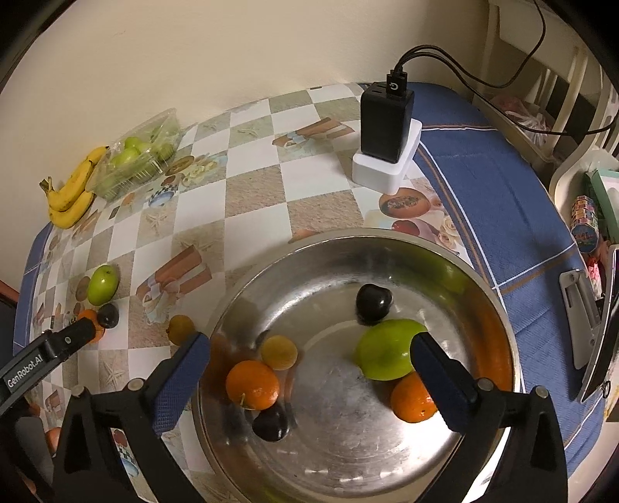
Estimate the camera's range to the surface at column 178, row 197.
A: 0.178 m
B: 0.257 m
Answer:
B
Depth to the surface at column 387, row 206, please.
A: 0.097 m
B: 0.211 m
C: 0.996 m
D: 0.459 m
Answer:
B
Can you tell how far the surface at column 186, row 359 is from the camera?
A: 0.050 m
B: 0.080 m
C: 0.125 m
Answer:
B
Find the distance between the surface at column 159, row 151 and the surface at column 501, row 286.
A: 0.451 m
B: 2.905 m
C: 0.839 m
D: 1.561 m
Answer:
A
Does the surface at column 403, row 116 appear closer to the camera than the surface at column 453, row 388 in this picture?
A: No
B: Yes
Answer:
A
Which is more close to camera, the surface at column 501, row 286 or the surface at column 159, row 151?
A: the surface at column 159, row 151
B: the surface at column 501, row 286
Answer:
B
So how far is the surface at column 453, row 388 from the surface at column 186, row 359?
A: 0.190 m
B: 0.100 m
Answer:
B
